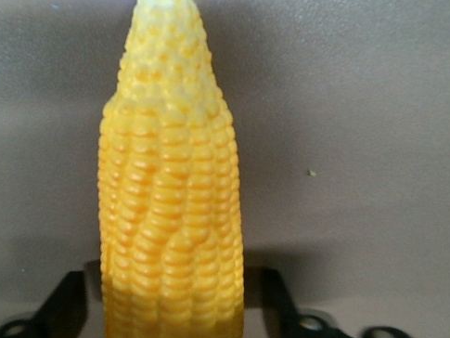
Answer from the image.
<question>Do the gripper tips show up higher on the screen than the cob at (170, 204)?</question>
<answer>no</answer>
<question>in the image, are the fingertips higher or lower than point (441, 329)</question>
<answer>higher</answer>
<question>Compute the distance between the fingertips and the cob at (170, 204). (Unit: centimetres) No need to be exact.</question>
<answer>7</answer>
